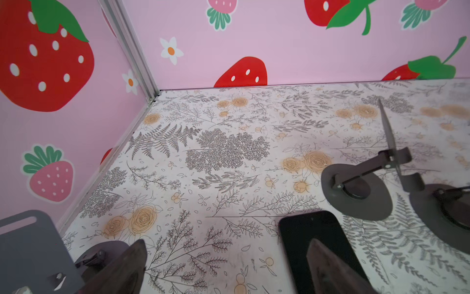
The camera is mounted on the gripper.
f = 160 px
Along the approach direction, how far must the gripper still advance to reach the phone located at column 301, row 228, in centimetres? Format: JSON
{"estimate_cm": 7.9}
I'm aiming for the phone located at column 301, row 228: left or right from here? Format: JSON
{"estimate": "right"}
